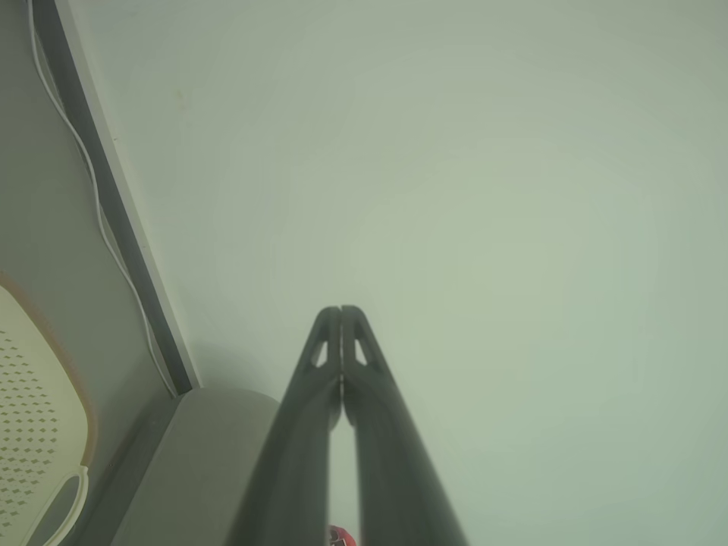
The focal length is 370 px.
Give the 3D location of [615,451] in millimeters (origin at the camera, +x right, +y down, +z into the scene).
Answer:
(725, 514, 1036)

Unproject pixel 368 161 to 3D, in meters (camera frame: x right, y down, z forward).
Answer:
(0.009, -0.208, 0.701)

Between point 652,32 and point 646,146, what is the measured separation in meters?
0.185

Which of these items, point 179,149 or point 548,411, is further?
point 548,411

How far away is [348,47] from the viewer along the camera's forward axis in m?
0.614

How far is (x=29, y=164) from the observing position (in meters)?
0.571

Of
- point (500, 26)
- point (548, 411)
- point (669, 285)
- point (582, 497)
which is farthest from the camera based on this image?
point (582, 497)

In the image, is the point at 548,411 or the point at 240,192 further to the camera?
the point at 548,411

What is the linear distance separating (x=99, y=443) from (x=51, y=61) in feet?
2.321

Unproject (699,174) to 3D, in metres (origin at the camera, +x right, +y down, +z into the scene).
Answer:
(0.632, -0.186, 0.697)

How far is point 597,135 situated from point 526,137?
0.415 feet

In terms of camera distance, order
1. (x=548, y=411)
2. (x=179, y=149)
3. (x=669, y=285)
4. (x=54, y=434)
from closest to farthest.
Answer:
(x=54, y=434) → (x=179, y=149) → (x=669, y=285) → (x=548, y=411)

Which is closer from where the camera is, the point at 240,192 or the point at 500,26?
the point at 500,26

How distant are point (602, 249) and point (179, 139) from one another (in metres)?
0.864

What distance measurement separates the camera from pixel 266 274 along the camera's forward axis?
814 mm

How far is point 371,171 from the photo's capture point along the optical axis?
27.90 inches

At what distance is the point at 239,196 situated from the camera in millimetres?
730

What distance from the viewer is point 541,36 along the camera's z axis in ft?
1.984

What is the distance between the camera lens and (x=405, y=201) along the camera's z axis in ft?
2.409

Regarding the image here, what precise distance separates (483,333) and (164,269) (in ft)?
2.460

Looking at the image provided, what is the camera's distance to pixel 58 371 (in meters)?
0.419

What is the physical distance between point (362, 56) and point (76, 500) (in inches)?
29.67

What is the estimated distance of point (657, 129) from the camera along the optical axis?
666 millimetres
